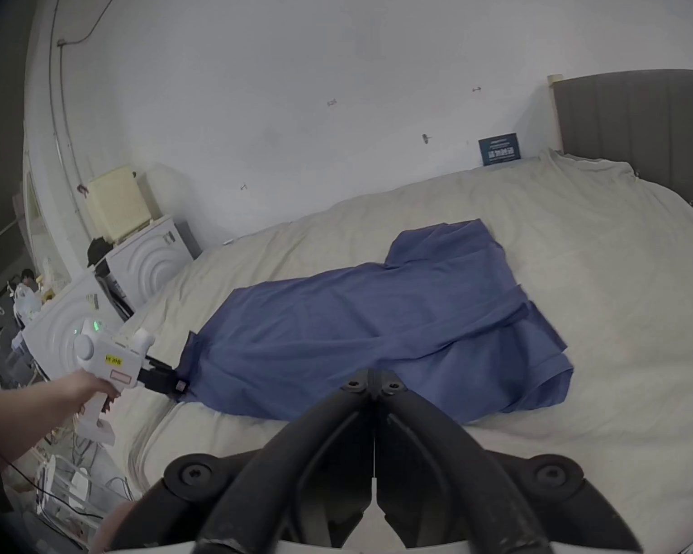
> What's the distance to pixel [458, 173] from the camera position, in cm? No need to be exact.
90 centimeters.
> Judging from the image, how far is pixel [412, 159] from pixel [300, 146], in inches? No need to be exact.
Around 21 inches, point to point.
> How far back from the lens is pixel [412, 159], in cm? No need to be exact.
The camera is 101 centimeters from pixel [412, 159].
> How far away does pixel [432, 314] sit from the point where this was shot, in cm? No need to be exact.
The camera is 34 centimeters from pixel [432, 314].
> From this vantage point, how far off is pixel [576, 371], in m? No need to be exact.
Approximately 0.18 meters.
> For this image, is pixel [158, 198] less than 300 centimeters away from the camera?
Yes.
